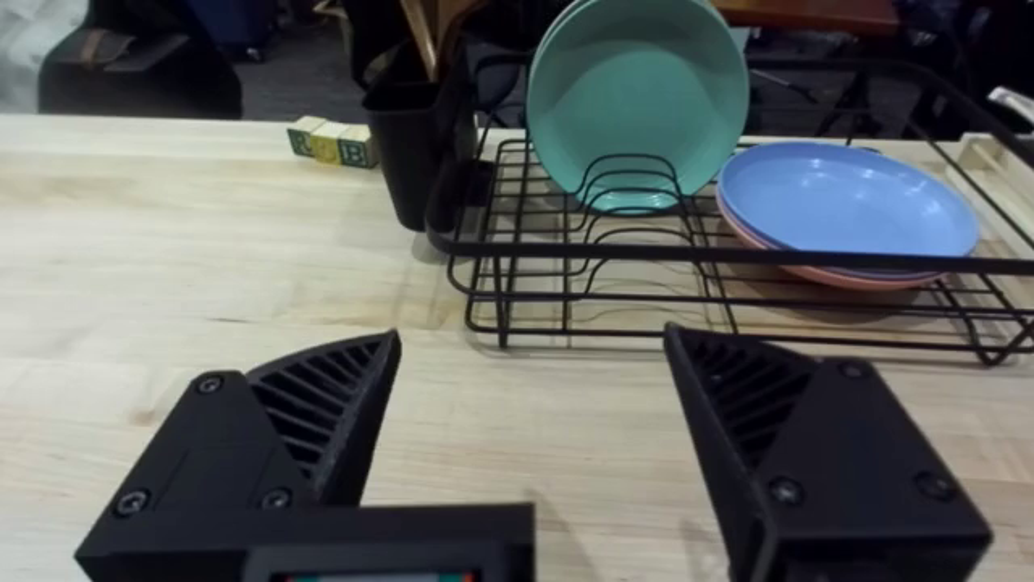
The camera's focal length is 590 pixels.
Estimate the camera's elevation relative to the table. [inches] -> It's 11.3in up.
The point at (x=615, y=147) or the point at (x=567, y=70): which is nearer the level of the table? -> It's the point at (x=615, y=147).
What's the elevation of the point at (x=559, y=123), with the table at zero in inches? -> Its height is 2.8in.
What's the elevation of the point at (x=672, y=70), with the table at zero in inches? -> It's 4.4in up.
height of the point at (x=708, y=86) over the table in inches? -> It's 4.0in up.
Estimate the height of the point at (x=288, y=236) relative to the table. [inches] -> Its height is 0.0in.
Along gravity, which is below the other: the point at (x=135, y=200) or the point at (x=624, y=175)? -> It's the point at (x=135, y=200).
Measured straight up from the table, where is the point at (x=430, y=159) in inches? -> It's 3.7in up.
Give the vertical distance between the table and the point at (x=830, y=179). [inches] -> Its height is 1.6in.
